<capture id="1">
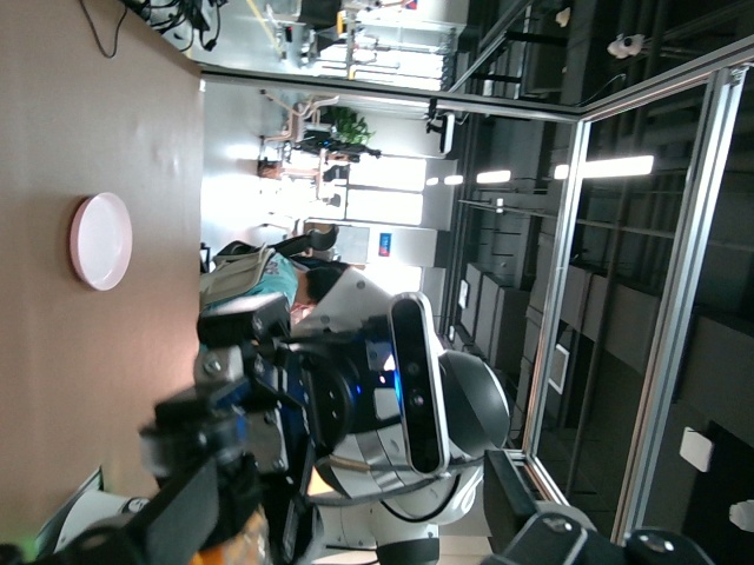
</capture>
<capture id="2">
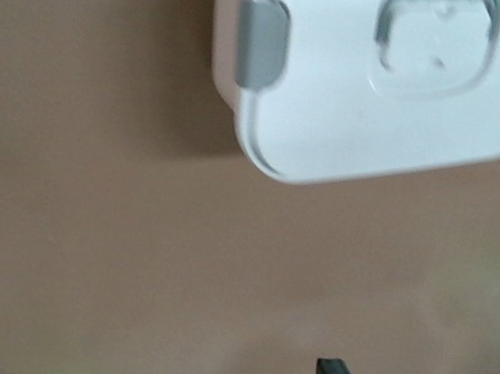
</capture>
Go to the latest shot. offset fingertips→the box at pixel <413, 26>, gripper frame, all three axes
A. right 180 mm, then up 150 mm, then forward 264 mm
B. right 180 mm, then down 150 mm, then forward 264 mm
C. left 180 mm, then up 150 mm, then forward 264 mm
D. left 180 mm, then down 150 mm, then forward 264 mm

A

